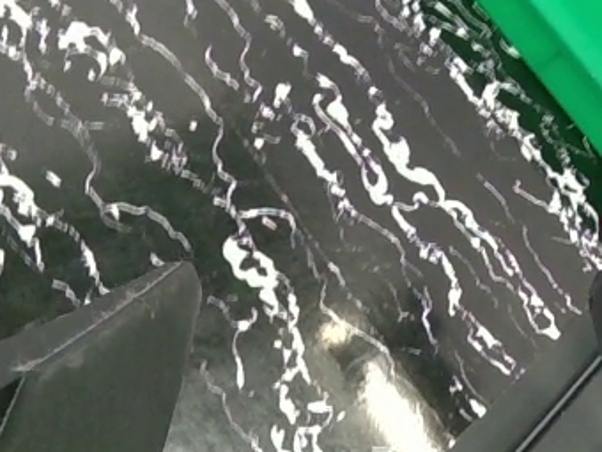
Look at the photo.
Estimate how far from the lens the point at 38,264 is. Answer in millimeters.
431 mm.
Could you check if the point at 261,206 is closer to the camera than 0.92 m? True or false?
True.
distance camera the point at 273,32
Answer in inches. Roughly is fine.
23 in.
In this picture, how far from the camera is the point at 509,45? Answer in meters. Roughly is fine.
0.68 m.
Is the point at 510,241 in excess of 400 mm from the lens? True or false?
True.
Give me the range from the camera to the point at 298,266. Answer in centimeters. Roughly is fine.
49 cm.
